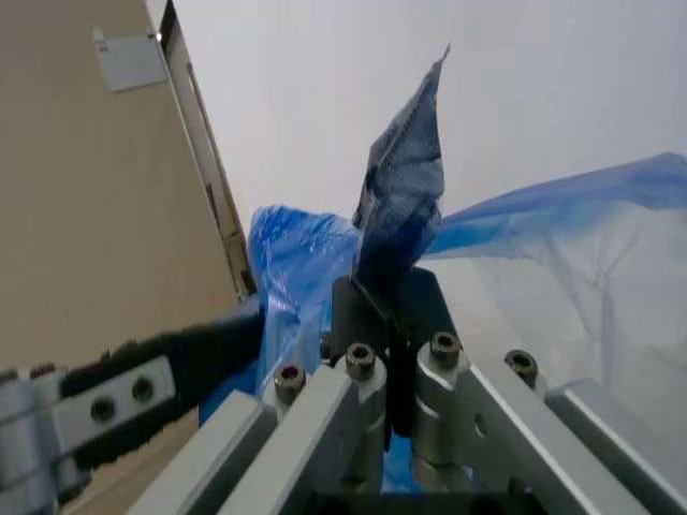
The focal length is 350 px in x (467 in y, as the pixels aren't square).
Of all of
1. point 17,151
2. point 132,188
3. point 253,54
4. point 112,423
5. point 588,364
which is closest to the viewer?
point 112,423

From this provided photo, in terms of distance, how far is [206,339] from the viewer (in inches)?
4.77

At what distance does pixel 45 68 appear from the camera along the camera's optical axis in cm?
163.6

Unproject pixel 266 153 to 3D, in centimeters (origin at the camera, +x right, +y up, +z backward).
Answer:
(-12.1, 12.9, -57.5)

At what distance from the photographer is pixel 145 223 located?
1.892m

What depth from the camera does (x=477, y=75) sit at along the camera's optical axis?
30.7cm

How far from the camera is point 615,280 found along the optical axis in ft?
0.887

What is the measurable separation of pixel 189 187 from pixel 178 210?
131 millimetres

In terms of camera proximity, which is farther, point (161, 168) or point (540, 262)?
point (161, 168)

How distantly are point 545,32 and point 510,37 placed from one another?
1.03 inches

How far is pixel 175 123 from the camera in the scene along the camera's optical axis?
2.042m

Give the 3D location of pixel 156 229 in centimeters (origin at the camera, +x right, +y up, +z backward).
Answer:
(-102.1, 12.3, -193.1)

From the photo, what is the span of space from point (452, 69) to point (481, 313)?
0.186m

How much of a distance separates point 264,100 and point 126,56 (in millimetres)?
1804

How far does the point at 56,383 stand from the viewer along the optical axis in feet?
0.308

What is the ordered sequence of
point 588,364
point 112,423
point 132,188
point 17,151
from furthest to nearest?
1. point 132,188
2. point 17,151
3. point 588,364
4. point 112,423

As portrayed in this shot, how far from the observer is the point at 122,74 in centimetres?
185.7

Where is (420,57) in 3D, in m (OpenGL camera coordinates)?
(0.078, 0.148, -0.340)

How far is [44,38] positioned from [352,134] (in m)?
1.982

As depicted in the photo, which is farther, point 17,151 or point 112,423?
point 17,151

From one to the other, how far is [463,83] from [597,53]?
4.00 inches

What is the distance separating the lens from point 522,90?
0.932ft

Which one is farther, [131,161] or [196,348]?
[131,161]
